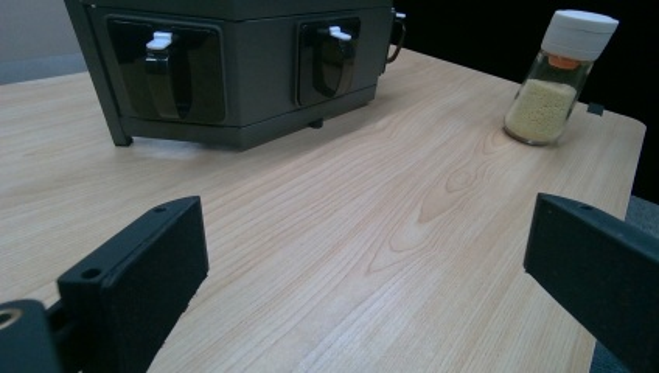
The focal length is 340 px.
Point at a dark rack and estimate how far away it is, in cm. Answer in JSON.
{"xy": [233, 70], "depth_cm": 32.1}
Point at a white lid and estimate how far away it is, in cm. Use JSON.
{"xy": [578, 34], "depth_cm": 37.9}
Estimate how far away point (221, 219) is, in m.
0.292
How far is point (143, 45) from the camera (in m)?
0.299
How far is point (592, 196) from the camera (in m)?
0.380
